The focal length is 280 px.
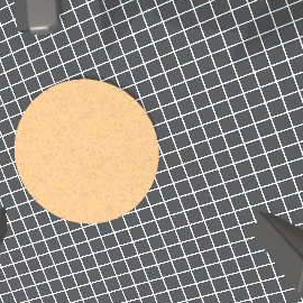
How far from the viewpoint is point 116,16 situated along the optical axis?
0.174 meters

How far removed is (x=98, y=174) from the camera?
0.641 feet

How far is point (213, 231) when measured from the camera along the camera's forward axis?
0.211 m

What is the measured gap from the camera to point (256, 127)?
195mm

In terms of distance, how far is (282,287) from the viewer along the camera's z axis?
221 mm

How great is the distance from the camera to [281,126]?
0.195m

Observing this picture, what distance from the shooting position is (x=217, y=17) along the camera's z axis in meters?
0.177

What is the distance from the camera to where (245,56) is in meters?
0.184

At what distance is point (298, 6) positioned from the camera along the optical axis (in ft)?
0.582
